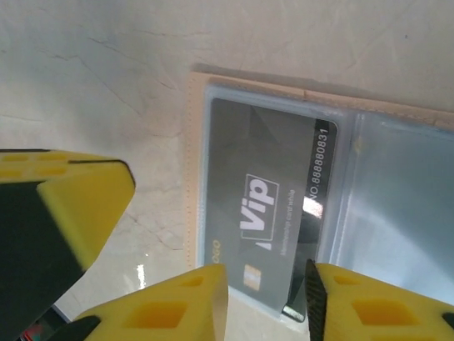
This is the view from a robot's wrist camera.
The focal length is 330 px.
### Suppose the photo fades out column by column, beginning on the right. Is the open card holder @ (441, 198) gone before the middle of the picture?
yes

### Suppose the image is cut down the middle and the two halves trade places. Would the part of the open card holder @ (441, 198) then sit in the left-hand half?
yes

